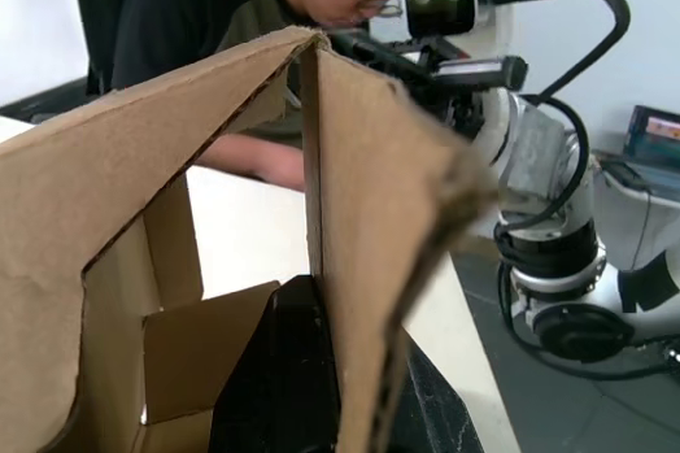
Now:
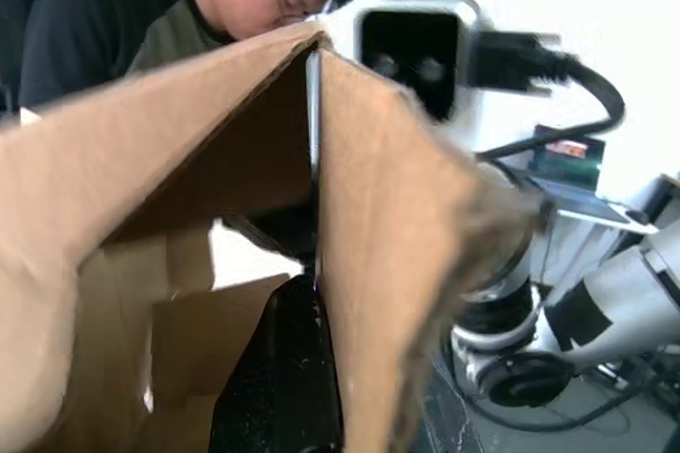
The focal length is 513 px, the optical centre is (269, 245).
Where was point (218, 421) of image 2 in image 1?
on the gripper
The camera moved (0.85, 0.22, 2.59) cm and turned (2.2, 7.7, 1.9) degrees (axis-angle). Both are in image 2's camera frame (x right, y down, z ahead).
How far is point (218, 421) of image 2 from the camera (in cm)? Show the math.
Same point in image 1: it moves with the camera, so can't triangulate
Depth ~ 6.2 cm
